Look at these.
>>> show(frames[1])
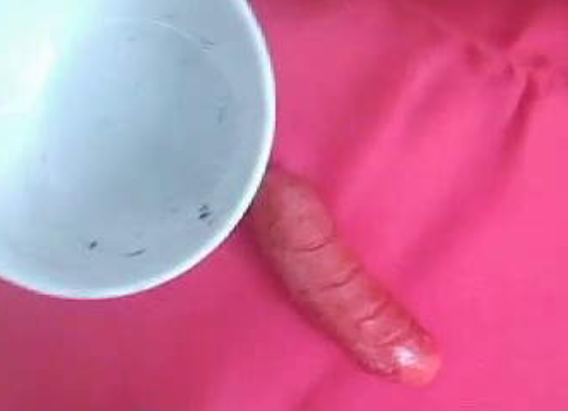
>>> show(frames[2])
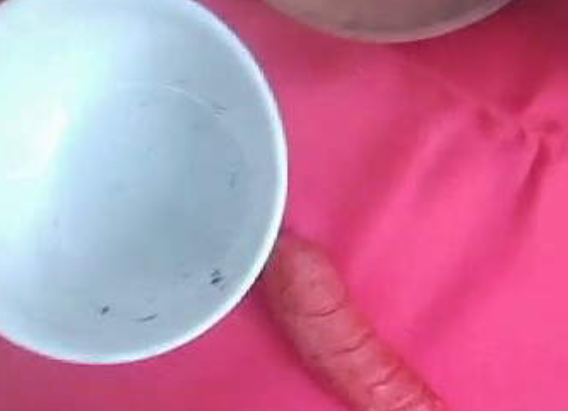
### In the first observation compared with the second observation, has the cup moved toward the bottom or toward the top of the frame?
Toward the top

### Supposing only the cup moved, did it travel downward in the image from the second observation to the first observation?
No

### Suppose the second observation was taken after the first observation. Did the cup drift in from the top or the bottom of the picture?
The top

